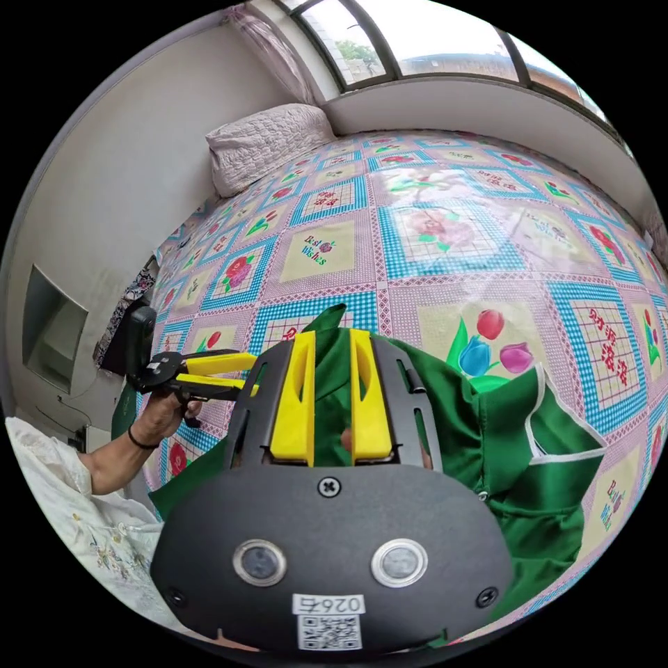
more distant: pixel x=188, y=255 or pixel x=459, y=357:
pixel x=188, y=255
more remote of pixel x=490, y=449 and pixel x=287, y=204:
pixel x=287, y=204
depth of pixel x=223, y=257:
580 mm
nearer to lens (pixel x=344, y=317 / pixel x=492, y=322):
pixel x=492, y=322
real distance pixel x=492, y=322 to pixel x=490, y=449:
151 mm
